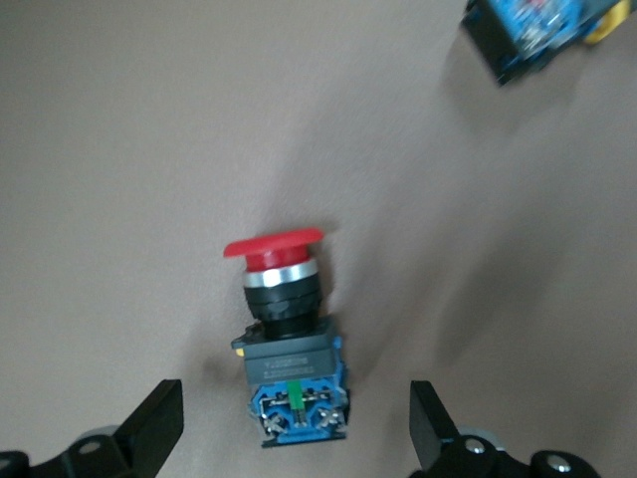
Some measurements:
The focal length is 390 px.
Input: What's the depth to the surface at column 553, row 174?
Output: 16 centimetres
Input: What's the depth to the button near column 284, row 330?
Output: 14 centimetres
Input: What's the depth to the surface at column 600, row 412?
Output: 16 centimetres
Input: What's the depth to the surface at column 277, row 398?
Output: 14 centimetres
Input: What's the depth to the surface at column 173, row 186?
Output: 17 centimetres
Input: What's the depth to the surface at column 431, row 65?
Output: 16 centimetres
